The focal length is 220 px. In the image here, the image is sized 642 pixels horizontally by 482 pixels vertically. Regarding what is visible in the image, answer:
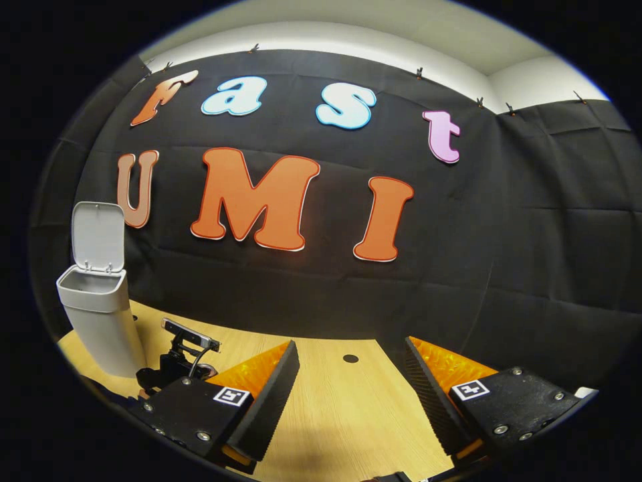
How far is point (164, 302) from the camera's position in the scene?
63.2cm

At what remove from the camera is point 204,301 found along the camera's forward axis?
0.640m

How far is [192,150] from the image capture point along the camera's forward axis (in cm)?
53.6

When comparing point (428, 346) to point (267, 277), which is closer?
point (428, 346)

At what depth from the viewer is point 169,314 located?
2.117 ft

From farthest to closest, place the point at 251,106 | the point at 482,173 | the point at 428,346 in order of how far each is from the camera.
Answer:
1. the point at 482,173
2. the point at 251,106
3. the point at 428,346

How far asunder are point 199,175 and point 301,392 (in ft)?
2.460

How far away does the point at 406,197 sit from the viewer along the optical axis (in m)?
0.622

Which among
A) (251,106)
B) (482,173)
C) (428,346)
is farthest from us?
(482,173)

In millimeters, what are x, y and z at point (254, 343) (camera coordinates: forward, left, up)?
(628, 237, -393)

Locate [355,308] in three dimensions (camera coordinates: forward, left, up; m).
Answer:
(0.693, -0.115, -0.263)

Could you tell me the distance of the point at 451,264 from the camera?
2.223ft

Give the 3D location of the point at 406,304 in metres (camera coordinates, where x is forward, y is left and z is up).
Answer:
(0.706, -0.310, -0.268)

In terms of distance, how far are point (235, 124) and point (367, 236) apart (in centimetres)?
58.5

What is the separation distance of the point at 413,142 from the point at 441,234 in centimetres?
37.6

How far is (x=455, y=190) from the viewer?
639mm

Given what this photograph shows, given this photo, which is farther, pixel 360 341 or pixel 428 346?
pixel 360 341

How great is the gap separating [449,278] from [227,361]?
82.7 cm

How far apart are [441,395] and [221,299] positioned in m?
0.715

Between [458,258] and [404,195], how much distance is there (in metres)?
0.347

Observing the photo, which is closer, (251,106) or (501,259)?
(251,106)

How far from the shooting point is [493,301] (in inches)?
26.70

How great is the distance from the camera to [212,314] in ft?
2.157
